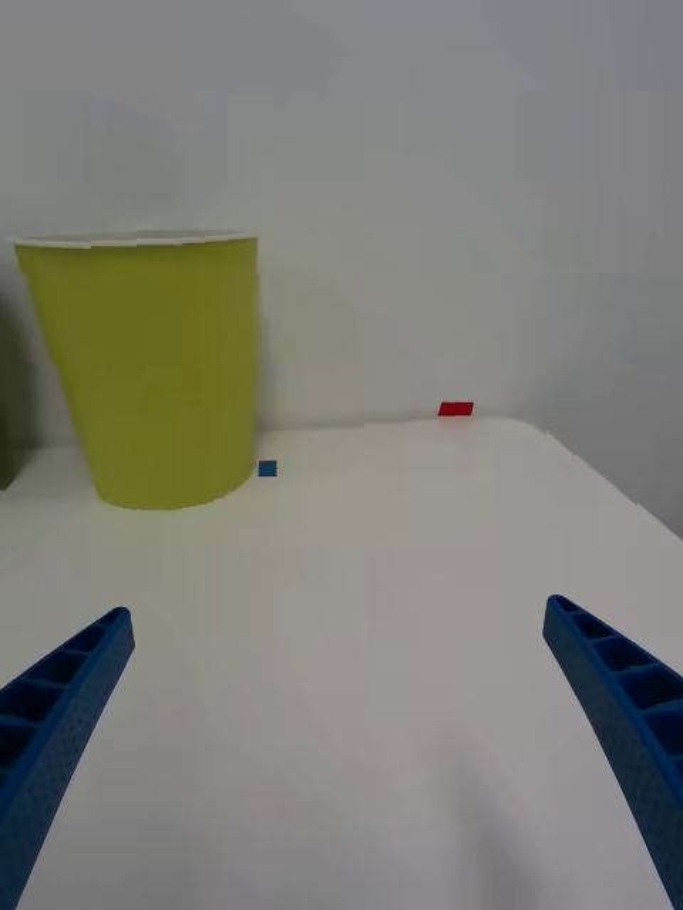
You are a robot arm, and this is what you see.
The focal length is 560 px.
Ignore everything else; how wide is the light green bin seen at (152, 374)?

6.8 inches

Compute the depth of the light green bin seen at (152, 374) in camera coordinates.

17.4 inches

